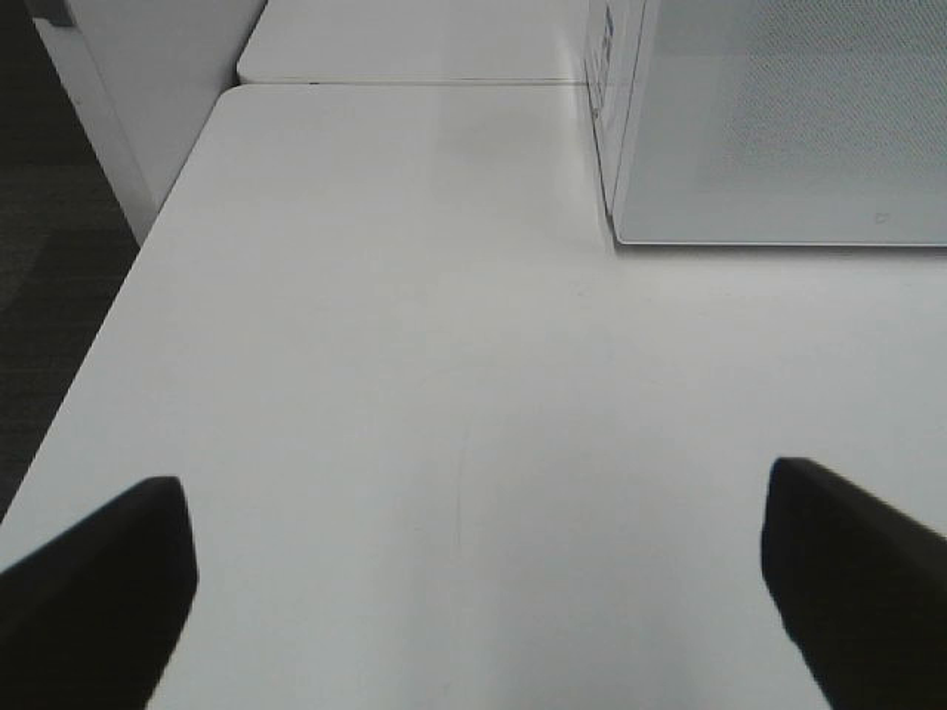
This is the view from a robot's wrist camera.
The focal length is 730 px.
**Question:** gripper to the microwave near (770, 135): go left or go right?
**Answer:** The answer is right.

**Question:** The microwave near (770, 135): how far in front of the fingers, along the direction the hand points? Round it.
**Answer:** Roughly 0.36 metres ahead of the tips.

